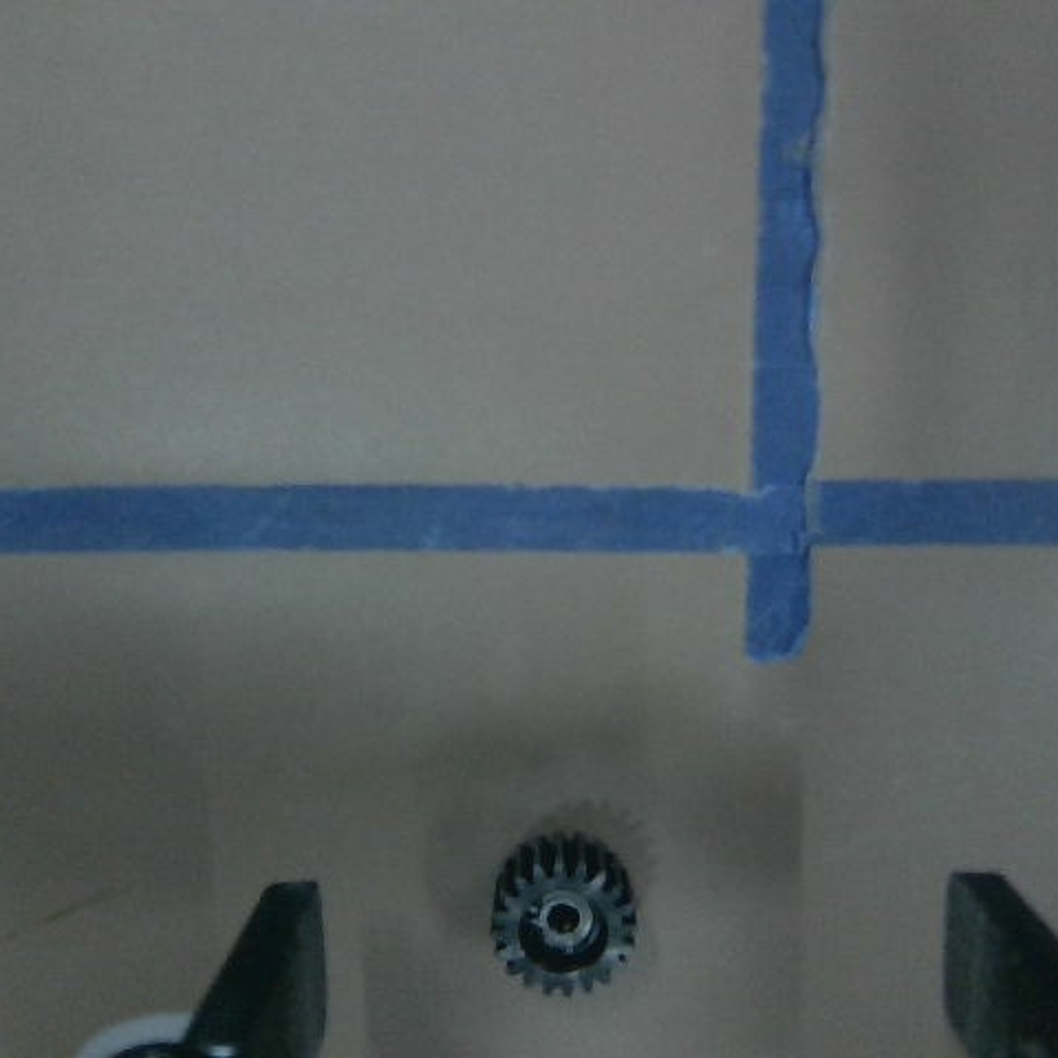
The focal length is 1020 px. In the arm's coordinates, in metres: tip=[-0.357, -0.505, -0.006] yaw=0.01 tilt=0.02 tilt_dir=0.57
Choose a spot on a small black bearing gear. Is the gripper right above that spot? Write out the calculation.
Small black bearing gear: at (565, 902)
Where the gripper would land: (627, 899)
Offset right in the image ~ -0.010 m
Offset up in the image ~ 0.002 m
Image right, in the arm's axes = (cos(yaw), sin(yaw)) = (cos(0.01), sin(0.01)) = (1.000, 0.010)
Image up, in the arm's axes = (-sin(yaw), cos(yaw)) = (-0.010, 1.000)
Move = offset right * image right + offset up * image up = -0.010 * (1.000, 0.010) + 0.002 * (-0.010, 1.000) = (-0.010, 0.002) m
Target = tip + move = (-0.357, -0.505) + (-0.010, 0.002) = (-0.367, -0.503) m
Distance to move = sqrt((-0.010)**2 + 0.002**2) = 0.010 m
Lined up (within 0.02 m)? 0.010 < 0.02, so yes
